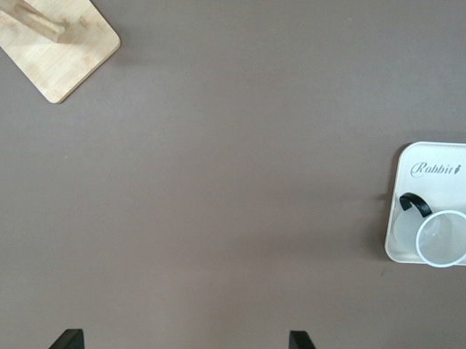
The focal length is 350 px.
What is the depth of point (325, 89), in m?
0.59
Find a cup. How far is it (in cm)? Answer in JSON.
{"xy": [441, 236], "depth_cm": 63.0}
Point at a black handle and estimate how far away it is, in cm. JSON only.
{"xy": [409, 199], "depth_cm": 57.1}
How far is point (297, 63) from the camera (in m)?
0.58
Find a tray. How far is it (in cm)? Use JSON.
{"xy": [449, 174], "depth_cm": 61.6}
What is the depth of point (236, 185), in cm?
62.6
